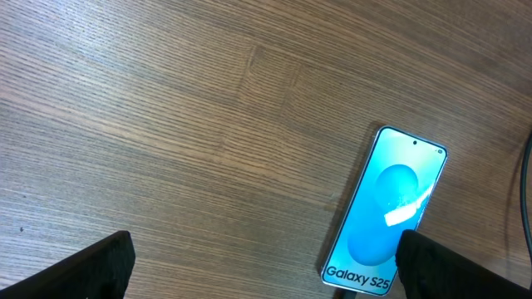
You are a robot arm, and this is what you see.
[request] Estimate the camera's range to the phone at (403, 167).
[reply] Measured from the camera, the phone is 231 mm away.
[request] Can you see if the phone is left of the fingertips?
[reply] no
